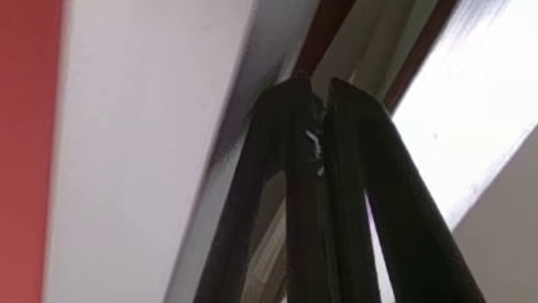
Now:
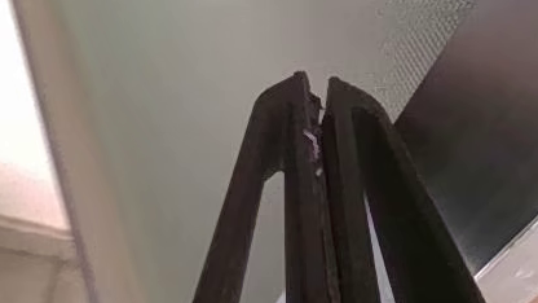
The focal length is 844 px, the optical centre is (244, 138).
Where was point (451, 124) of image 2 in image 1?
moved
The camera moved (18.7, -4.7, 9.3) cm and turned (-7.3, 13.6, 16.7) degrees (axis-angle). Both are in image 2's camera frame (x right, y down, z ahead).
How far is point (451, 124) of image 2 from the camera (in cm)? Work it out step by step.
In image 1: it moved, so can't triangulate
Estimated depth: about 12.9 cm
